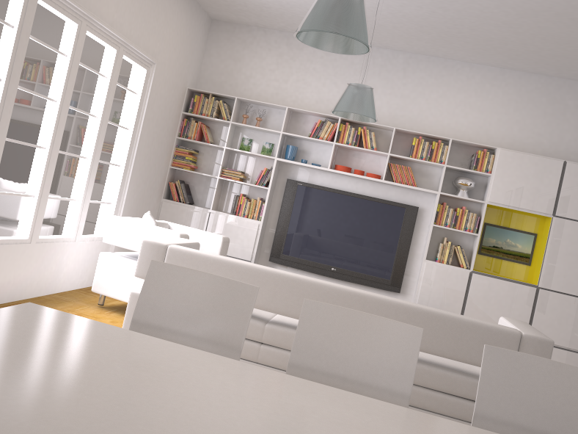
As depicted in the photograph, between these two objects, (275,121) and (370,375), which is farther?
(275,121)

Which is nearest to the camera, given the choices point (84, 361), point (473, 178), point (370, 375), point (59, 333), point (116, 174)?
point (84, 361)

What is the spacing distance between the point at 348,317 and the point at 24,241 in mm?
3620

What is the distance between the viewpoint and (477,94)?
26.5 feet

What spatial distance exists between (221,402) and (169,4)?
6.14 metres

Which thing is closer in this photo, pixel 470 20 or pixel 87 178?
pixel 87 178

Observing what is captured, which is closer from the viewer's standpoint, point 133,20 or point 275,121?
point 133,20

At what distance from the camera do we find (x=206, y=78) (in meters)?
8.59

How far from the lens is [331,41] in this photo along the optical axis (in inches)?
156

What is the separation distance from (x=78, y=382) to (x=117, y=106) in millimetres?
5259

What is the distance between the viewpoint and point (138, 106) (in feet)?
22.7

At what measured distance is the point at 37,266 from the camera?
5.58 m

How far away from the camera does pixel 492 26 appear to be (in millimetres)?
6612

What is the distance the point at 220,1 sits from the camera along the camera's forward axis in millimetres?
7706

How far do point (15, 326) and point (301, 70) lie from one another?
686 cm

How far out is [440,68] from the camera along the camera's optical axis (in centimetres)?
814

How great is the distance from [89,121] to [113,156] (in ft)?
2.42

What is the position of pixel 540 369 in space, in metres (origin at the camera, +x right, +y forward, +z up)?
(0.94, 2.50, -0.57)

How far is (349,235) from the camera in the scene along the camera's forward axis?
8104 millimetres

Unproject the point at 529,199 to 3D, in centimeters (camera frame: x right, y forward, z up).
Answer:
(275, 759, 21)

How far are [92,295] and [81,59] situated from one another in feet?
7.49

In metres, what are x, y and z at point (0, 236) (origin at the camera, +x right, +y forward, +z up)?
(-2.27, 5.02, -0.16)

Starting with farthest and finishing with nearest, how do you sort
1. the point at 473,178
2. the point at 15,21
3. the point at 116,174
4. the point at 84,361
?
the point at 473,178
the point at 116,174
the point at 15,21
the point at 84,361
